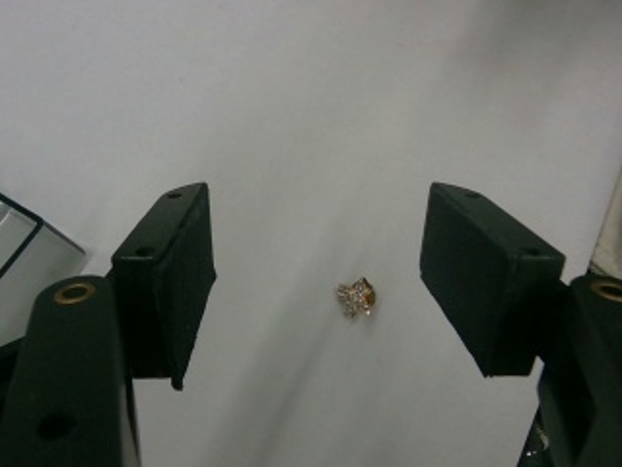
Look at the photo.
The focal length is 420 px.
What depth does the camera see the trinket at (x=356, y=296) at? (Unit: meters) about 0.169 m
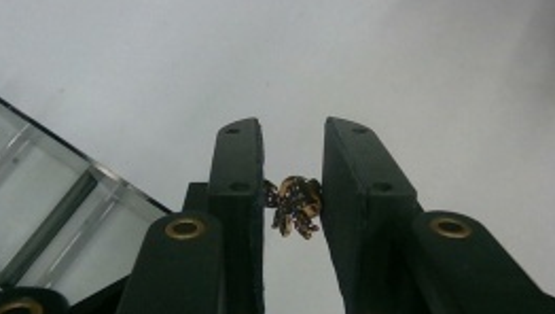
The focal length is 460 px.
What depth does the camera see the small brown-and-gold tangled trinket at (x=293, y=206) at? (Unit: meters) about 0.119 m
